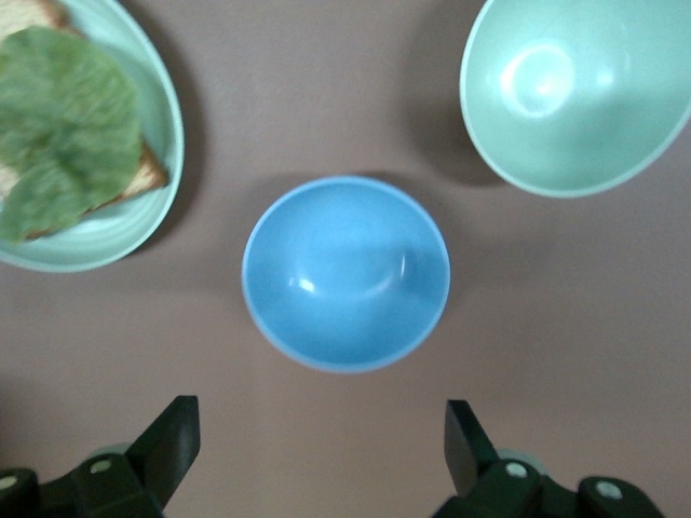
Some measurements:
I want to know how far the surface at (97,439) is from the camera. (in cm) about 38.7 centimetres
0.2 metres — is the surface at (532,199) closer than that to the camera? no
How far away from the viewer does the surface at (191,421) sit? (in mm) about 144 millimetres
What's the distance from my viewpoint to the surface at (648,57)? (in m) about 0.251 metres
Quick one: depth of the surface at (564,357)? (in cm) about 35.4 centimetres
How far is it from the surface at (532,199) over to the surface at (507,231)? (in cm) about 2.9 centimetres
